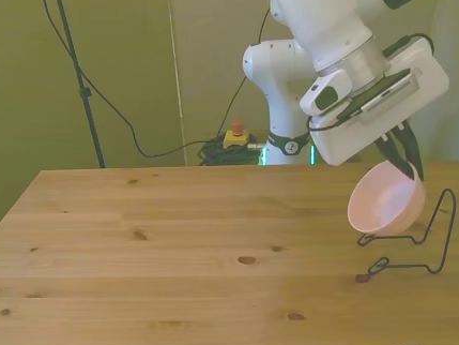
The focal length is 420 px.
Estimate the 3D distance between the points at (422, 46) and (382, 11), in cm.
7.4
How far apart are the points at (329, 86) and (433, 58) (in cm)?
14.9
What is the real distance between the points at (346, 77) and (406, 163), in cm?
16.3
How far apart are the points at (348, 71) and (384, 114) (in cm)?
8.7
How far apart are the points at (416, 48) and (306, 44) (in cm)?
14.9
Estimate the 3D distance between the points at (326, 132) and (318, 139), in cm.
1.6
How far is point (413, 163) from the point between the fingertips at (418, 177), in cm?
3.0
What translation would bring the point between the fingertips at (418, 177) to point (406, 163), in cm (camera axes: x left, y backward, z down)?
2.7, 1.8, -1.9
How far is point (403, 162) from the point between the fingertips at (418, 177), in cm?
4.1
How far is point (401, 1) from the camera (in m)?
0.570
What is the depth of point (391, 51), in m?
0.576
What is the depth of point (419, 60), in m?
0.569
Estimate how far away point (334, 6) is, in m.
0.522
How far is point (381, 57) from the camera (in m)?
0.551
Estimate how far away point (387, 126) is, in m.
0.592
